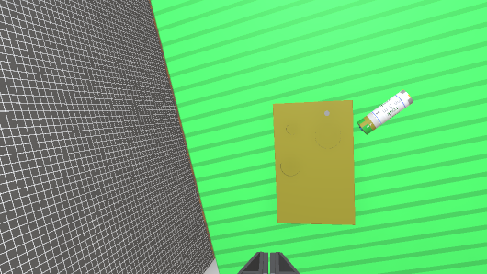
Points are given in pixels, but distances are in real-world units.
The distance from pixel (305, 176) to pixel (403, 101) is 158 millimetres.
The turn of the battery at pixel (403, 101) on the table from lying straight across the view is 38°.
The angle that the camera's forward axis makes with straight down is 16°.
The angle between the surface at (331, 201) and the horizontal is 0°.
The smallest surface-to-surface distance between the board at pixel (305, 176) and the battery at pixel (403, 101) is 5 millimetres.
